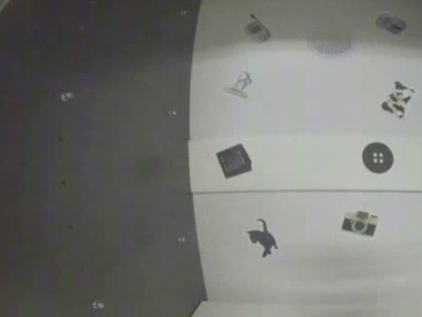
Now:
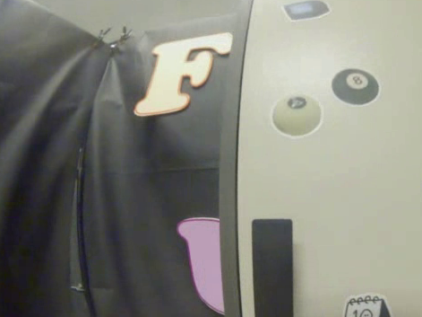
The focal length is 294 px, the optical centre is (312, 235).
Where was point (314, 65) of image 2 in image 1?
out of view
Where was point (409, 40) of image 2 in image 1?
out of view
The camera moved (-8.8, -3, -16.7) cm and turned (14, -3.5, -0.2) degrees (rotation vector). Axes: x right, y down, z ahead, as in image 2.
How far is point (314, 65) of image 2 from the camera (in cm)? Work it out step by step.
Match in image 1: out of view, so can't triangulate
Depth by eye ≈ 23.0 cm
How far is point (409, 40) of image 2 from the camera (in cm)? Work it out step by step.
Match in image 1: out of view, so can't triangulate
Depth by eye ≈ 22.1 cm
